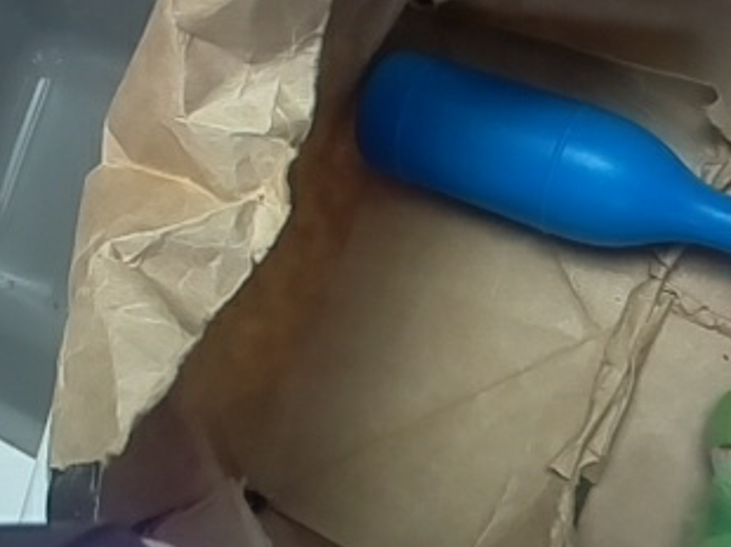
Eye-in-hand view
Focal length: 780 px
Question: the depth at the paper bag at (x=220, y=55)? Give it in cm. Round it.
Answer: 13 centimetres

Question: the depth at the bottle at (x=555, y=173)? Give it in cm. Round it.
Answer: 18 centimetres

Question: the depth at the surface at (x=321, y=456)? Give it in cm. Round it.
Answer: 22 centimetres

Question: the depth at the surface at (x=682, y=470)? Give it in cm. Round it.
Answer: 19 centimetres

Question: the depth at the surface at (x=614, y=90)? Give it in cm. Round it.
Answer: 20 centimetres

